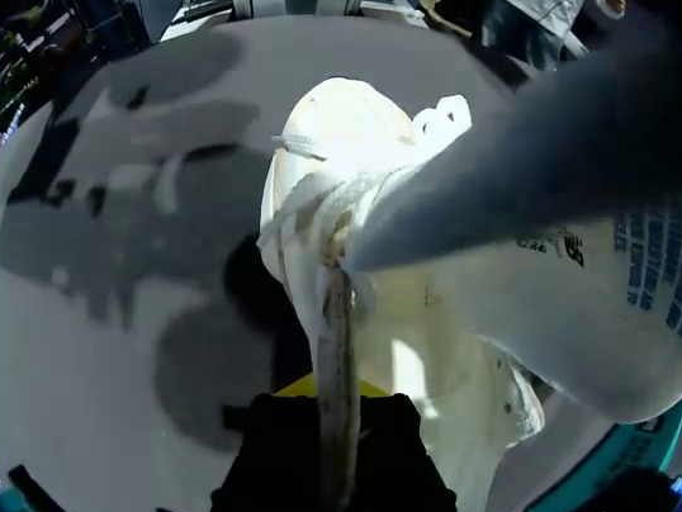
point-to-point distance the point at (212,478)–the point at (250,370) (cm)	9.5
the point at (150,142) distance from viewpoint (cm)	16.6
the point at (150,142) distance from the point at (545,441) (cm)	45.9
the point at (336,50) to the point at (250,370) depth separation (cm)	6.5
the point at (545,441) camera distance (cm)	15.9
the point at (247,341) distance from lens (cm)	14.9
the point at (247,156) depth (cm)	17.4
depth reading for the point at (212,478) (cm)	12.2
